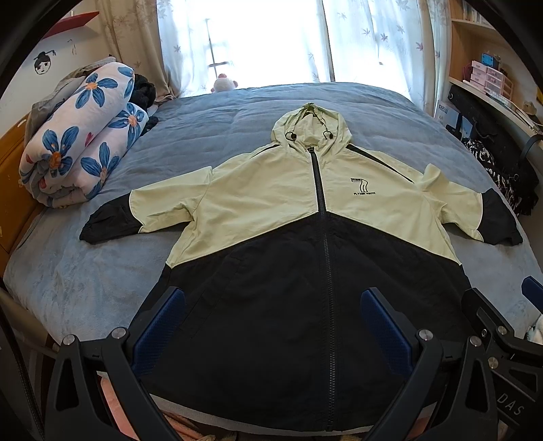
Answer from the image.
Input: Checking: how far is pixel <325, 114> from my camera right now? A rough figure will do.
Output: Estimated at 65 centimeters.
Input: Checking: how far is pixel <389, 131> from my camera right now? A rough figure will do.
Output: Estimated at 60 centimeters.
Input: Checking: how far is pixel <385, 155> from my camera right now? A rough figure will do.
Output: Estimated at 49 centimeters.
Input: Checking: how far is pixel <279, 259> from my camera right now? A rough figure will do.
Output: Estimated at 33 centimeters.
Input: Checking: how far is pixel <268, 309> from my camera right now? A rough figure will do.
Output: Estimated at 27 centimeters.
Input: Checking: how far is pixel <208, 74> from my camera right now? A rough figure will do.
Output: Estimated at 112 centimeters.
